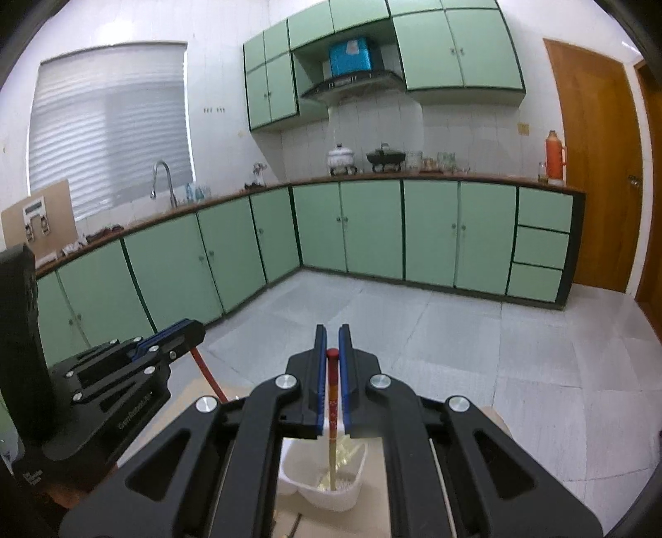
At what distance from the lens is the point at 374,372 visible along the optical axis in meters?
0.090

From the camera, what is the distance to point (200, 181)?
5.959 ft

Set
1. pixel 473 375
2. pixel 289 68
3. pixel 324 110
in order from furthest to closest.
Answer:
pixel 324 110
pixel 289 68
pixel 473 375

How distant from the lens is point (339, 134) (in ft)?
6.896

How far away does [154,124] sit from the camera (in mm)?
1340

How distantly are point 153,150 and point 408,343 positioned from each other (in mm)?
2174

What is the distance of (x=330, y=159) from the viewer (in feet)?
6.185

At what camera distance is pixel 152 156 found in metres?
1.412

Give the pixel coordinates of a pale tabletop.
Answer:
(290, 519)

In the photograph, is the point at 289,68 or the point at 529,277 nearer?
the point at 529,277

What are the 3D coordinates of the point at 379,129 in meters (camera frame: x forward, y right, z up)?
(1.883, 0.395, 1.199)

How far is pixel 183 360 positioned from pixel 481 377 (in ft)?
5.088

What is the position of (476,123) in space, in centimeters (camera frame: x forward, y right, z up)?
(143.9, 107.2, 110.8)

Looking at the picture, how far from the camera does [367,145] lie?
2008mm

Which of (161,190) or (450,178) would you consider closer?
(450,178)

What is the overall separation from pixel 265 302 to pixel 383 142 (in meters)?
1.601

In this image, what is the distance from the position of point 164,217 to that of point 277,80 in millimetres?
1523
